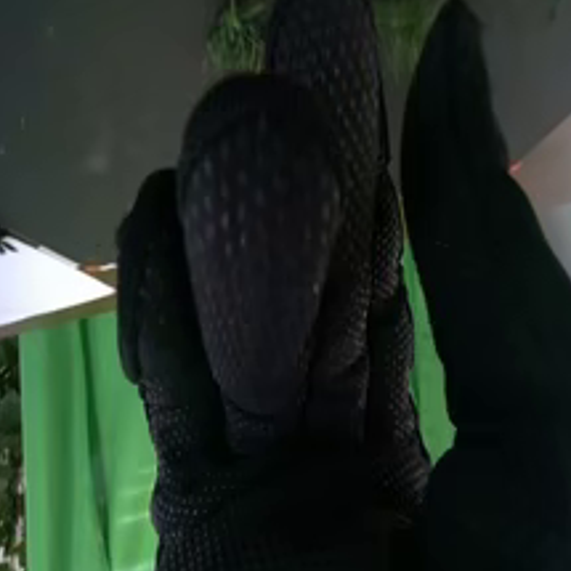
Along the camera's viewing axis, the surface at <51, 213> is 20 centimetres out.
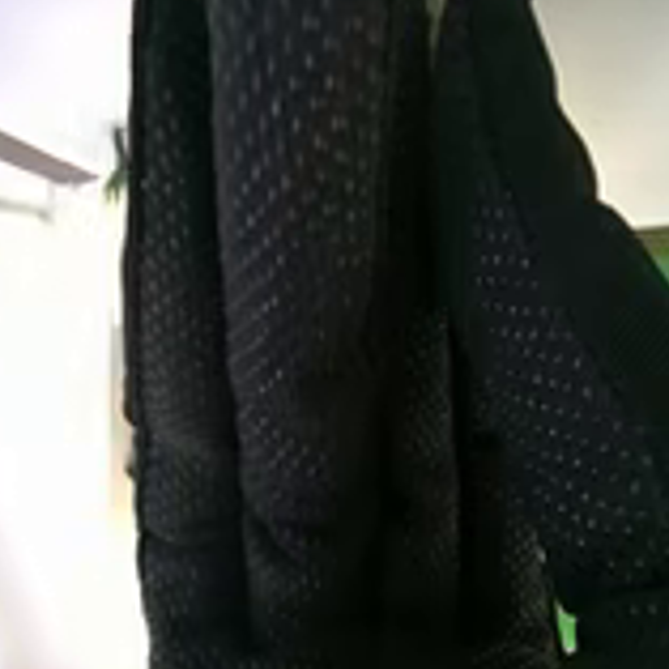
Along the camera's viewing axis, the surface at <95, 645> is 268 centimetres out.
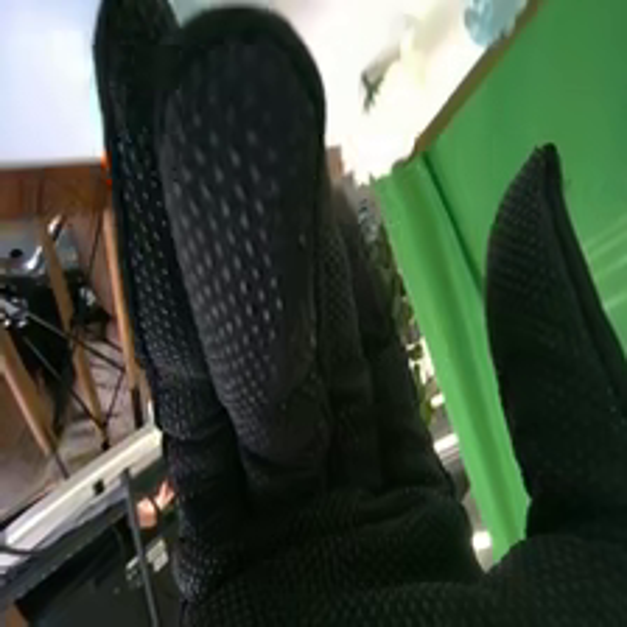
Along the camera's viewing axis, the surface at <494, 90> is 109 centimetres out.
